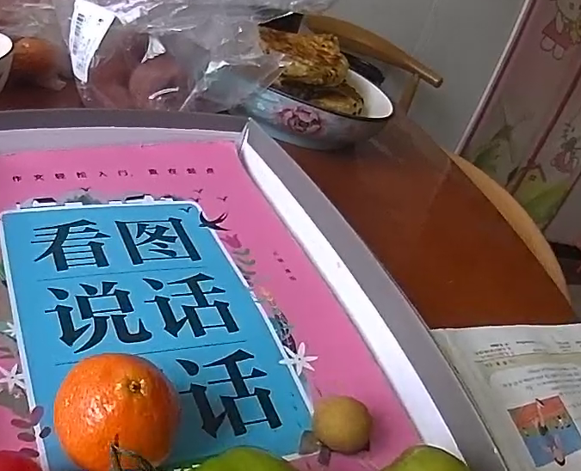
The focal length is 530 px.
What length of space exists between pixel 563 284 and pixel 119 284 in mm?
499

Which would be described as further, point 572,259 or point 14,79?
point 572,259

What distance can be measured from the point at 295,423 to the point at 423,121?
151.1 cm

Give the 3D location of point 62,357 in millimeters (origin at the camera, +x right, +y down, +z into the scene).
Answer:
(-90, 47, 192)

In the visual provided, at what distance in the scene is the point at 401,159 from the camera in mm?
541

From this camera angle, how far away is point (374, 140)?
1.815 feet

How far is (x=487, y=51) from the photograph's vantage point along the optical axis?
1527mm

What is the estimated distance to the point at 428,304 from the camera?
34.5cm

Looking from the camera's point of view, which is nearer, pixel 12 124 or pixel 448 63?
pixel 12 124

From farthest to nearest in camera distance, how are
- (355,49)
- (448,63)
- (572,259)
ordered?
(572,259) > (448,63) > (355,49)

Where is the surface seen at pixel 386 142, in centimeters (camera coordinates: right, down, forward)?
(10.6, -10.3, 56.4)

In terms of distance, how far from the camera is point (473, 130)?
1.71 m

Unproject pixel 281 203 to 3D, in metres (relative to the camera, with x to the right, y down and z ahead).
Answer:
(-0.005, -0.020, 0.340)

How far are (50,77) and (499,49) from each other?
151.2 centimetres

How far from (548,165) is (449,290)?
197.7 cm

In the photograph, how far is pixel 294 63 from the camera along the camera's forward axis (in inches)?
16.44

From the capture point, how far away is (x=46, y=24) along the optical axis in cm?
39.7

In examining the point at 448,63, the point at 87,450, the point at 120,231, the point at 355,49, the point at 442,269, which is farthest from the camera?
the point at 448,63

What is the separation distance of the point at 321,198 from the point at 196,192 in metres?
0.07

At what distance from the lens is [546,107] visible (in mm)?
1816

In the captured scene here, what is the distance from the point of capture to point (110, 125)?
32.4cm

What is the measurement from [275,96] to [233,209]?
0.13m

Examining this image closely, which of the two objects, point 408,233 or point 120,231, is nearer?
point 120,231
